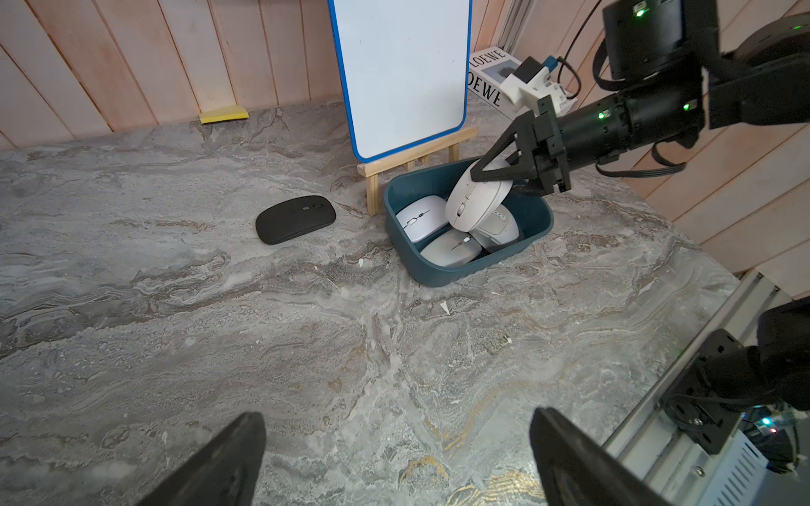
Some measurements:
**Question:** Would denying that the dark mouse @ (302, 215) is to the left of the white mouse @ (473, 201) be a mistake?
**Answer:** yes

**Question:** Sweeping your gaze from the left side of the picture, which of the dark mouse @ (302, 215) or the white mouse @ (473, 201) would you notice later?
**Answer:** the white mouse

